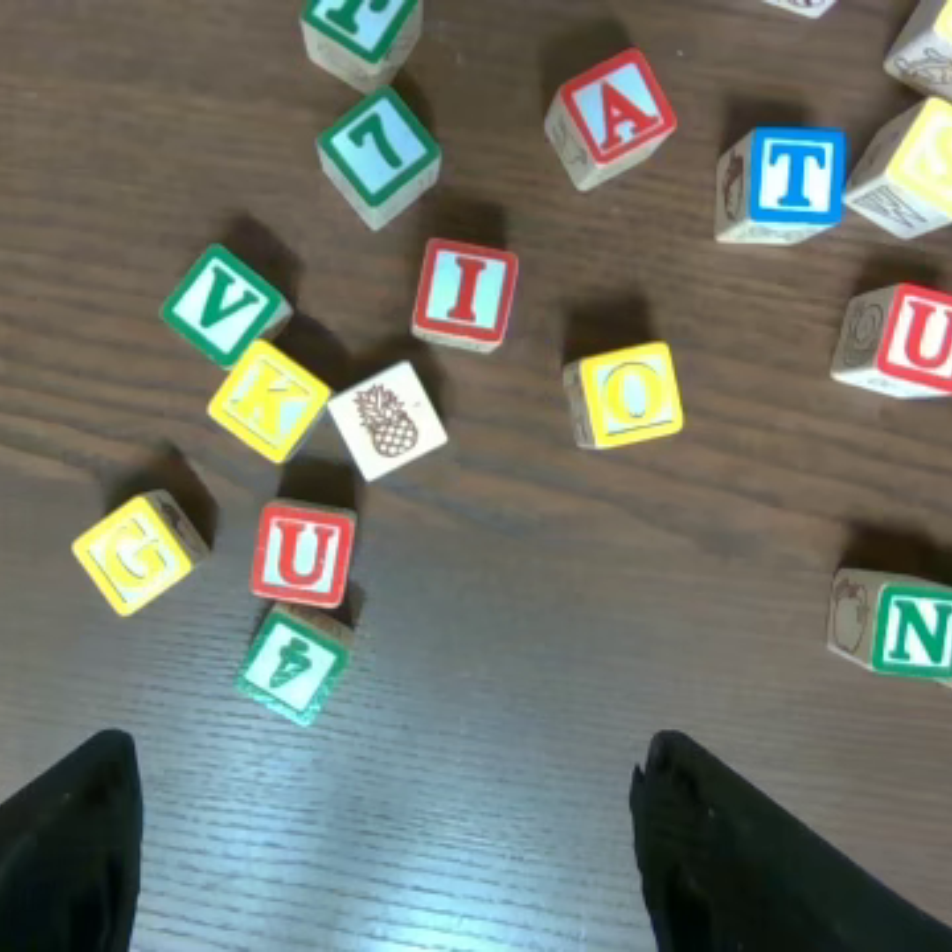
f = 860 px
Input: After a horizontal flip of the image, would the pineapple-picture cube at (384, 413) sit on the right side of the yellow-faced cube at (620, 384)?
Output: yes
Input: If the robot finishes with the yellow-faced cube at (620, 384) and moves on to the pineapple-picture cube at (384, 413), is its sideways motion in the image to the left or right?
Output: left
